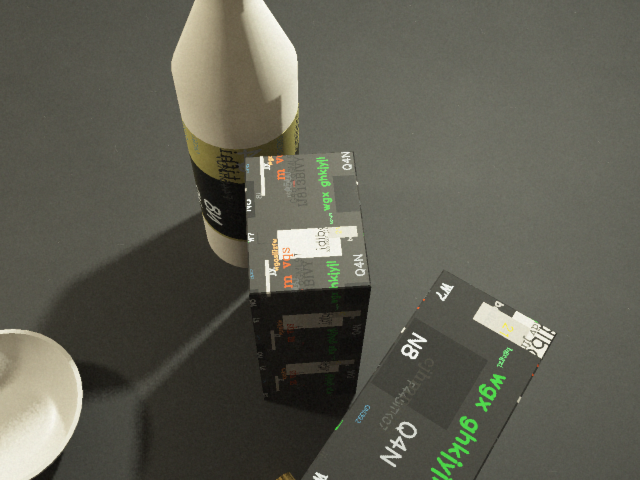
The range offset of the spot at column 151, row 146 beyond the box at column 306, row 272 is 25 centimeters.
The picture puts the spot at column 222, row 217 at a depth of 55 centimeters.
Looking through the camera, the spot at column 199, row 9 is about 42 centimeters away.
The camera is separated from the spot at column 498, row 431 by 33 centimeters.
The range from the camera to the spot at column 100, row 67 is 71 centimeters.
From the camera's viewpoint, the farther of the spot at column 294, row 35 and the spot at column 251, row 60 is the spot at column 294, row 35.
